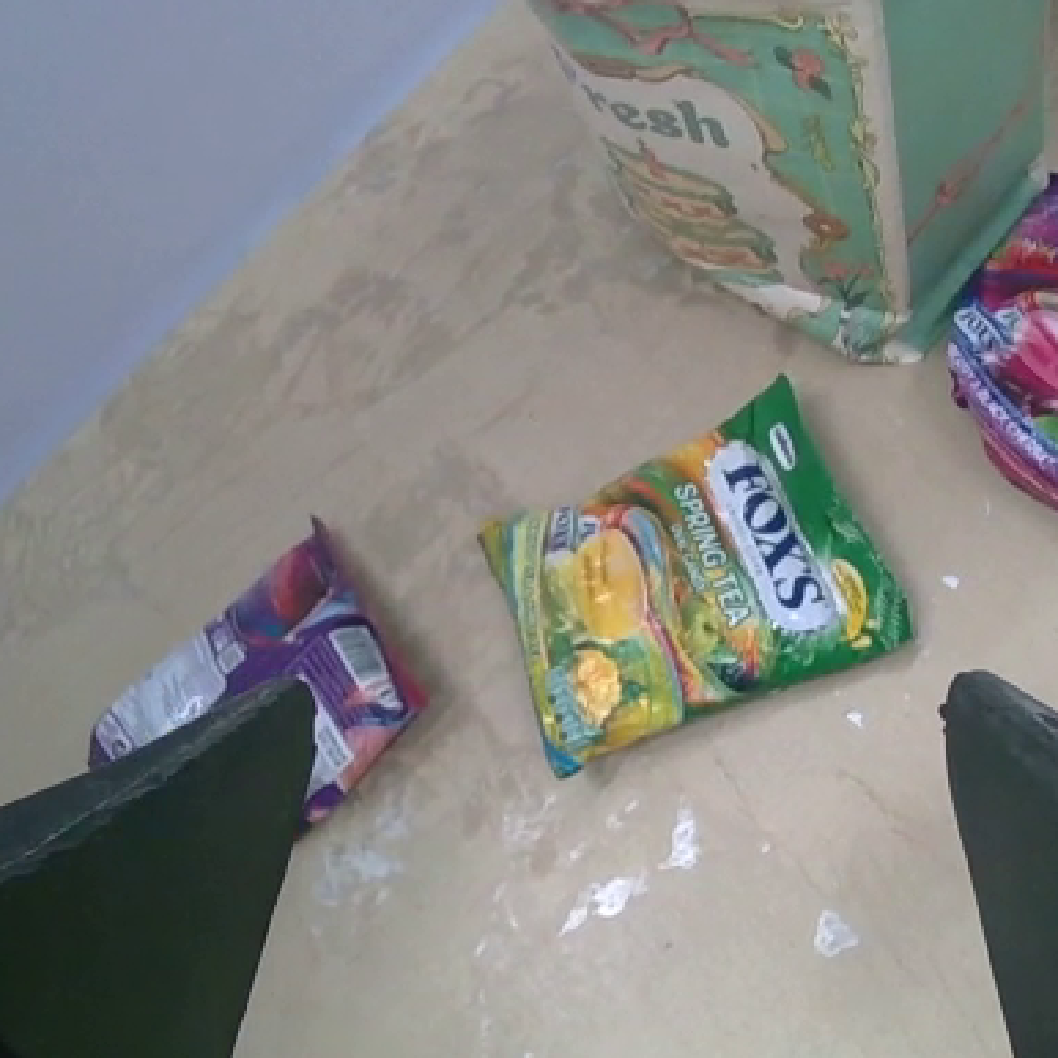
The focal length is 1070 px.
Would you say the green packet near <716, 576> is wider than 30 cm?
No
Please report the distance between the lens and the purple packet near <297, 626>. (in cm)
Relative to the camera, the purple packet near <297, 626> sits at a depth of 49.1 cm.
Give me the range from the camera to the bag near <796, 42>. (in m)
Relative to the camera, the bag near <796, 42> sits at a depth of 0.332 m.
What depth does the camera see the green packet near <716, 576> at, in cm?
From the viewpoint of this photo, the green packet near <716, 576> is 45.2 cm away.
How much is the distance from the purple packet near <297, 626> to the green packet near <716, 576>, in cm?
The direct distance between the purple packet near <297, 626> and the green packet near <716, 576> works out to 19.8 cm.
